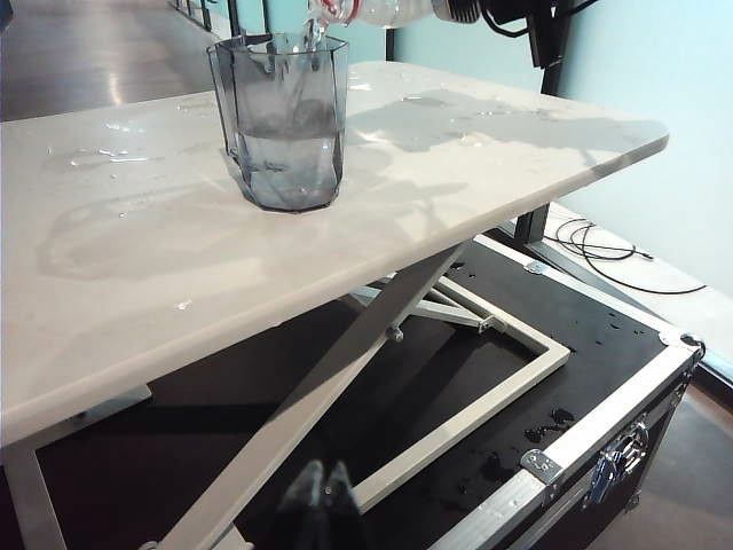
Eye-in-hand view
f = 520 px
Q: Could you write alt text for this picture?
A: Water pours from a clear bottle into a tinted, faceted glass on a wet, pale folding table.
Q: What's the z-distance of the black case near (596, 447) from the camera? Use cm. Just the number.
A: 59.4
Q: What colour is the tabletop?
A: Off-white
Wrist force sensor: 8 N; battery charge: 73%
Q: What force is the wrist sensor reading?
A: The wrist force sensor is reading 8 N.
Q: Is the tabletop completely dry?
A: No, it's wet in places.
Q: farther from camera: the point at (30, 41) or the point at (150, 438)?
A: point at (30, 41)
